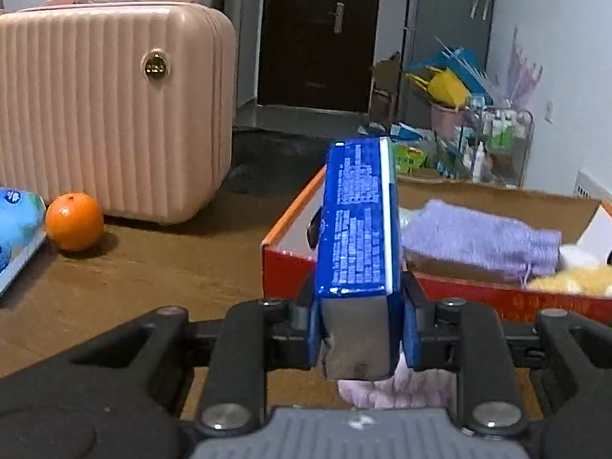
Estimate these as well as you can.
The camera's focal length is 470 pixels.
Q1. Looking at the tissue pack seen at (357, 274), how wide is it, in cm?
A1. Roughly 2.3 cm.

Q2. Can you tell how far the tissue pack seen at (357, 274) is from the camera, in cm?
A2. 12.4 cm, roughly.

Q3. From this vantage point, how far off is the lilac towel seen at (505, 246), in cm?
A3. Roughly 38.1 cm from the viewpoint.

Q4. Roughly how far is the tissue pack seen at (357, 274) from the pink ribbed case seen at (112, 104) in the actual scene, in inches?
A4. My estimate is 16.0 in.

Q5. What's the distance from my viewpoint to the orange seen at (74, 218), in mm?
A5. 389 mm or so.

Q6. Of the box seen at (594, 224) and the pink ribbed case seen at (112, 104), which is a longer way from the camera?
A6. The box is farther.

